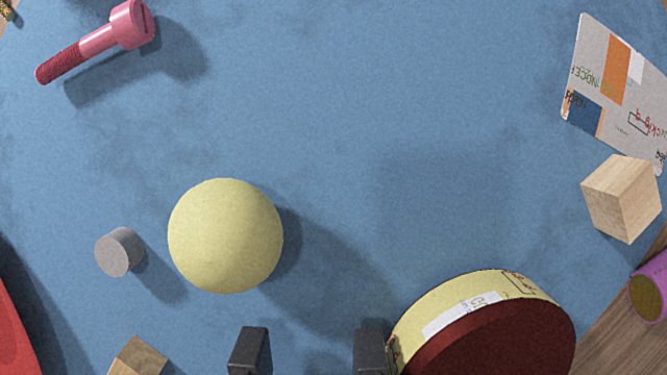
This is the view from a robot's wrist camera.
Input: From the camera's point of view, is the ball at (225, 235) or the cube at (138, 359) farther away?
Output: Probably the cube.
Input: the depth at the can at (483, 329)? Round it.
Output: Approximately 4in.
Input: How far off is the ball at (225, 235) from the bolt at (122, 29)? Round it.
Output: Around 3in, point to point.
Input: depth of the card at (617, 95)
Round it.
Output: About 5in.
Input: What's the distance to the bolt at (122, 29) from the camera position? Round it.
Output: Its depth is about 4in.
Input: Ranking the spot at (589, 342) and the cap at (119, 251) by distance from the camera, which comes out farther?
Output: the spot at (589, 342)
Input: What depth does the camera see the spot at (428, 291) at? Round it.
Output: The camera is 5in from the spot at (428, 291).
